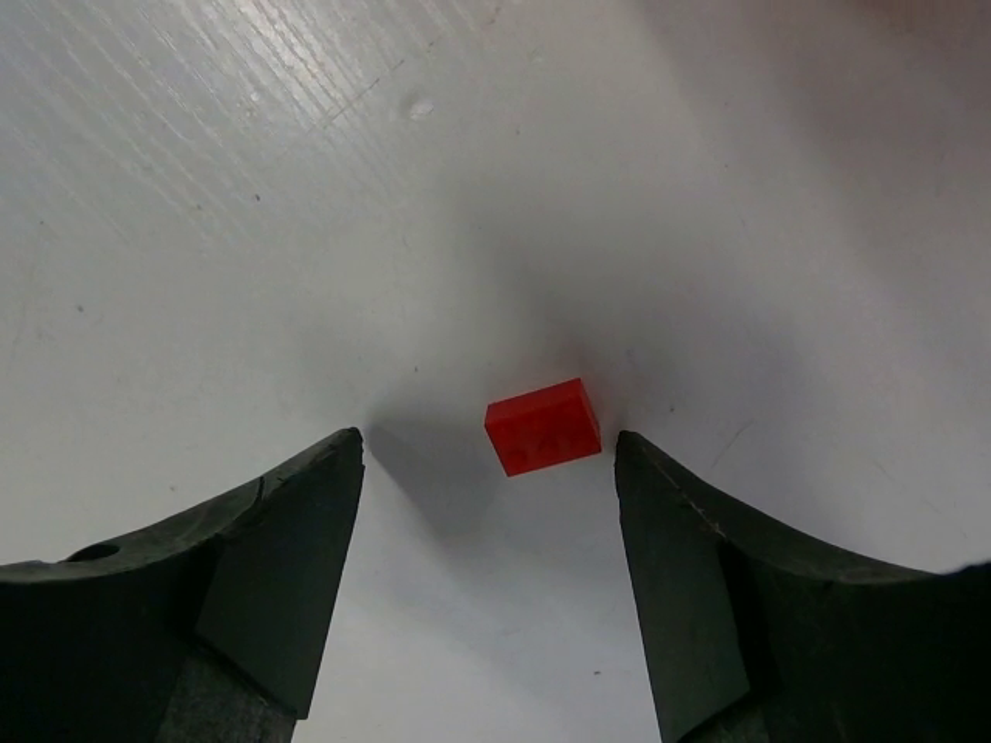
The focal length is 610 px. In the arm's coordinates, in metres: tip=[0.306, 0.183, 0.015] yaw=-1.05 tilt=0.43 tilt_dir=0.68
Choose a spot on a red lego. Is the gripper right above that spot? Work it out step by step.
Red lego: at (538, 429)
Spot straight below the gripper: (486, 443)
Offset right in the image ≈ 0.012 m
Offset up in the image ≈ 0.007 m
Image right, in the arm's axes = (cos(yaw), sin(yaw)) = (cos(-1.05), sin(-1.05)) = (0.498, -0.867)
Image up, in the arm's axes = (-sin(yaw), cos(yaw)) = (0.867, 0.498)
Move = offset right × image right + offset up × image up = 0.012 × (0.498, -0.867) + 0.007 × (0.867, 0.498) = (0.012, -0.007) m
New position = tip + move = (0.306, 0.183) + (0.012, -0.007) = (0.318, 0.176) m
Length of the move = √(0.012² + (-0.007)²) = 0.014 m
Lined up (within 0.02 m)? 0.014 < 0.02, so yes
